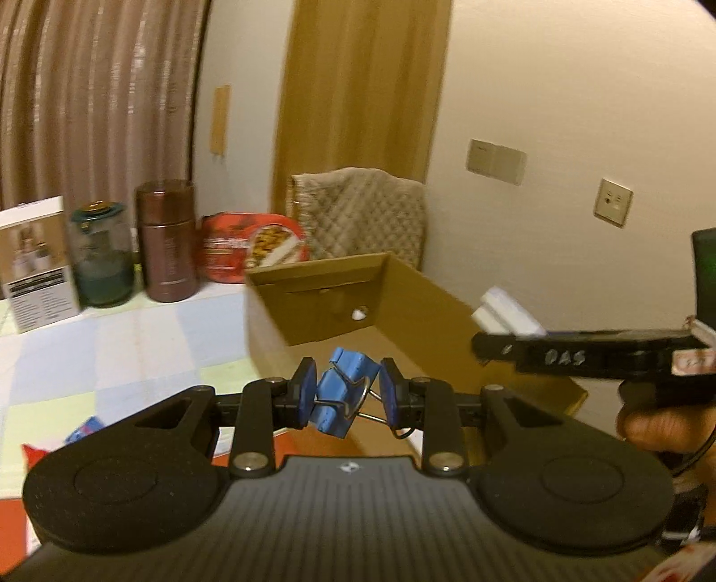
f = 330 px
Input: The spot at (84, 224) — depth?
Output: 39.2 centimetres
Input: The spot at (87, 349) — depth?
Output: 37.0 centimetres
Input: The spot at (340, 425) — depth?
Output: 13.5 centimetres
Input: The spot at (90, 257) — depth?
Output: 41.6 centimetres
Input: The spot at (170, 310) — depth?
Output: 49.7 centimetres
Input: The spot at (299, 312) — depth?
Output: 44.6 centimetres
